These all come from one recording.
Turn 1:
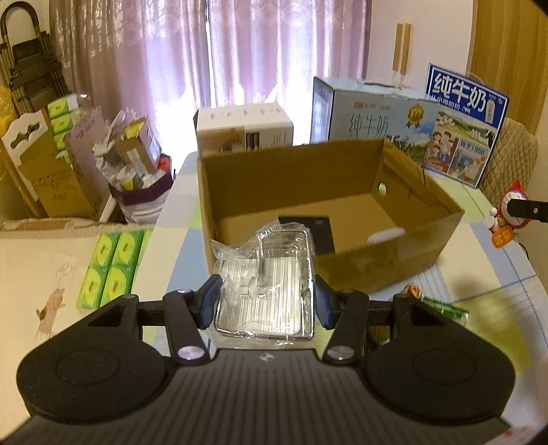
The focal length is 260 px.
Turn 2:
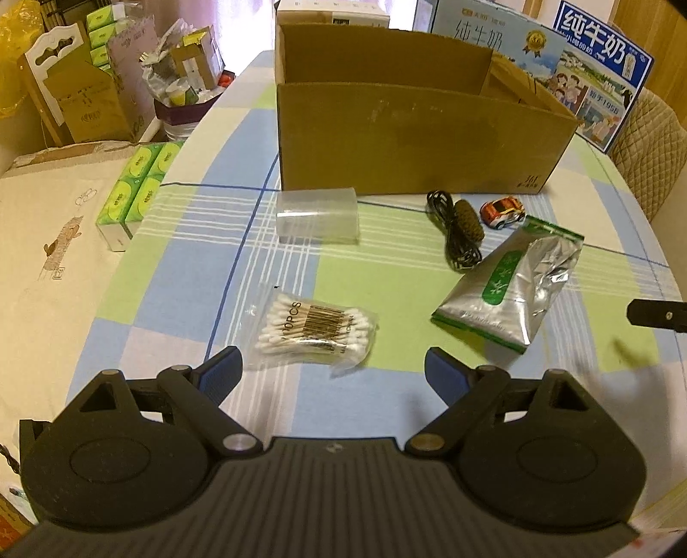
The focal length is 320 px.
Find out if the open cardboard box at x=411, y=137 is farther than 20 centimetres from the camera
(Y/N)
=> Y
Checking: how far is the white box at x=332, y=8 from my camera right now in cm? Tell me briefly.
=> Estimated at 37.9 centimetres.
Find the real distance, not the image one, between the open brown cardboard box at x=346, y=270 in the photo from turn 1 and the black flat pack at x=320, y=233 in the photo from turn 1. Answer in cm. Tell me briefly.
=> Close to 11.0 centimetres.
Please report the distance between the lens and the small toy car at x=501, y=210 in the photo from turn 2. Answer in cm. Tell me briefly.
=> About 30.9 centimetres.
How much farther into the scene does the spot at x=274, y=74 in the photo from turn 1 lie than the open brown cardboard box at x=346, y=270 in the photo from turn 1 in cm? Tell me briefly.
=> Roughly 98.2 centimetres farther from the camera.
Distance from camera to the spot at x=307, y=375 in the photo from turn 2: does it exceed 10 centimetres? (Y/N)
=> Y
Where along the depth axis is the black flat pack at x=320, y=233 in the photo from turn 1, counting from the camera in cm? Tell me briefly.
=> 35.8 centimetres from the camera.
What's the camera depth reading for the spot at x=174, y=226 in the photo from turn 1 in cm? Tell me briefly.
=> Estimated at 43.1 centimetres.
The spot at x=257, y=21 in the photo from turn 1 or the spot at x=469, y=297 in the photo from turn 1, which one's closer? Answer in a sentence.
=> The spot at x=469, y=297 in the photo from turn 1 is closer.
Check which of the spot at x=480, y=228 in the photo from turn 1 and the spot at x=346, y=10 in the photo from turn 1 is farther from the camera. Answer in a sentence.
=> The spot at x=346, y=10 in the photo from turn 1 is the more distant one.
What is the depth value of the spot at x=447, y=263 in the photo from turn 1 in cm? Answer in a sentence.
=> The spot at x=447, y=263 in the photo from turn 1 sits about 36.3 centimetres away.
